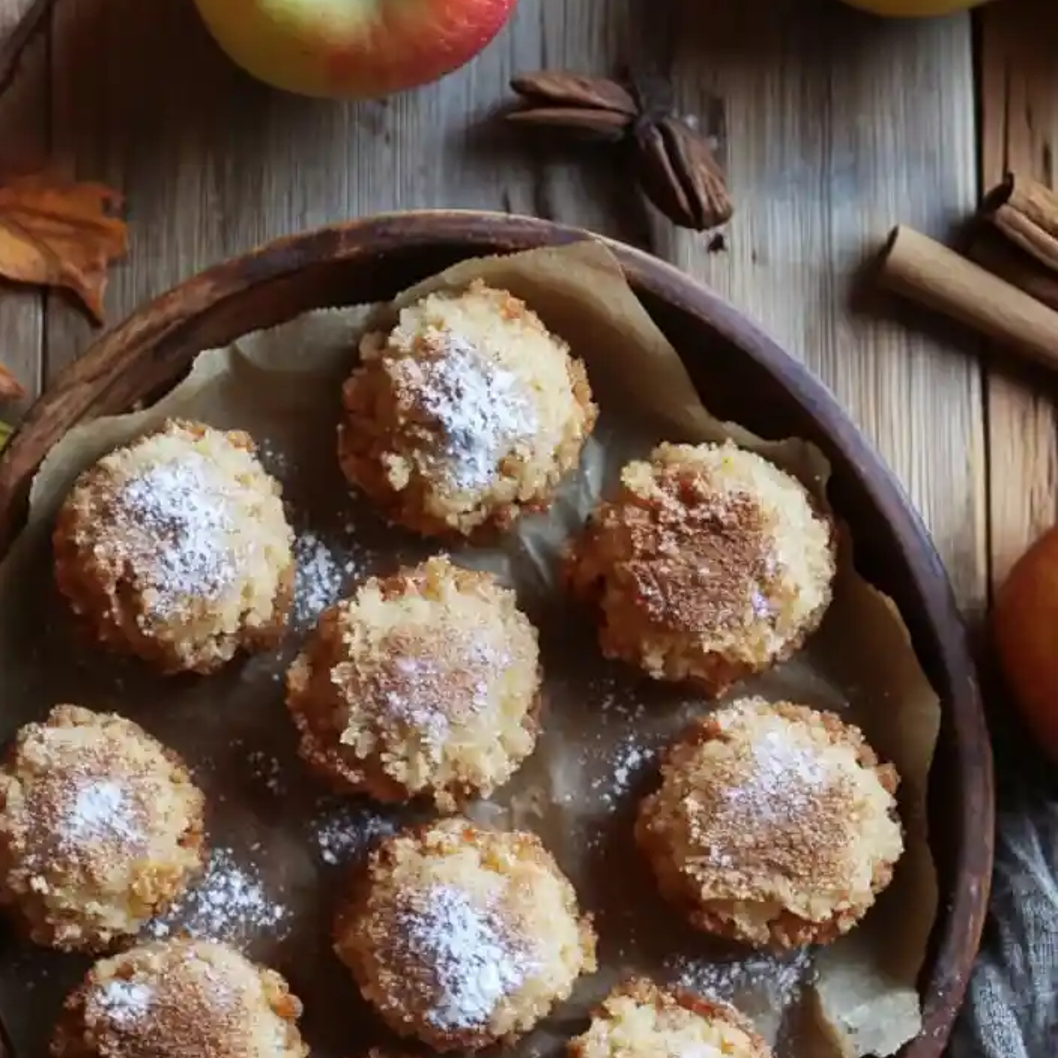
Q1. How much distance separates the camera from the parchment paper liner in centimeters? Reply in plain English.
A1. Somewhere near 62.3 cm.

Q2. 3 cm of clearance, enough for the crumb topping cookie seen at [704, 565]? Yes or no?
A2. No

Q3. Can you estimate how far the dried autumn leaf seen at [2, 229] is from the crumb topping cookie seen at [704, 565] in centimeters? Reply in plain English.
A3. It's about 17.8 cm.

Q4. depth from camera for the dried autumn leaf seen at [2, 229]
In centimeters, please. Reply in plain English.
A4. Roughly 64.5 cm from the viewpoint.

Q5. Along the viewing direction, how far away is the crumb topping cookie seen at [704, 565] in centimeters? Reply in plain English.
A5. Estimated at 60.7 cm.

